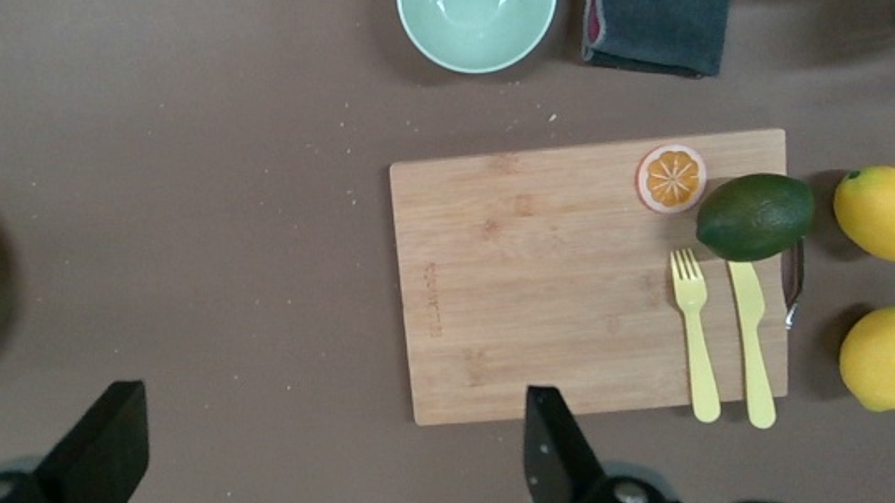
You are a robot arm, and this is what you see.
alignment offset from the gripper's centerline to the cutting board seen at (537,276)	Right 14.5 cm and down 7.8 cm
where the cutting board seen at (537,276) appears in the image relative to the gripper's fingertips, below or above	Above
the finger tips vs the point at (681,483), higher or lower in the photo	Higher
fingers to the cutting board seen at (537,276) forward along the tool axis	37.9 cm
